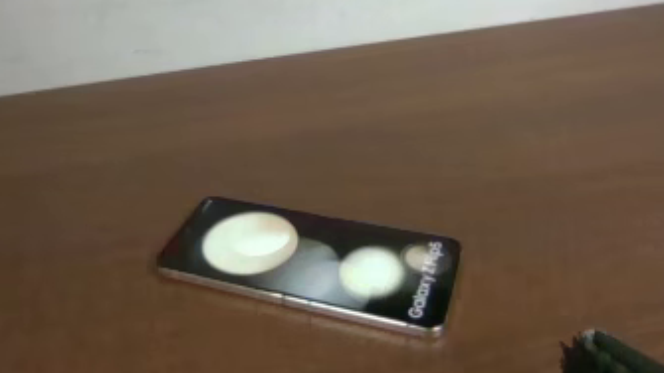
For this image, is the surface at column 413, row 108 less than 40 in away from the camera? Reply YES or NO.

YES

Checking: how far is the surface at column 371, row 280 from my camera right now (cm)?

35 cm

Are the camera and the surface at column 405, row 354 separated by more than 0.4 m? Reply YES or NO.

NO

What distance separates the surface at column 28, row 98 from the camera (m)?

0.58 m

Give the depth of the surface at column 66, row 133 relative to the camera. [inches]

20 in

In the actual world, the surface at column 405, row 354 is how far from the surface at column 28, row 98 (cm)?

44 cm

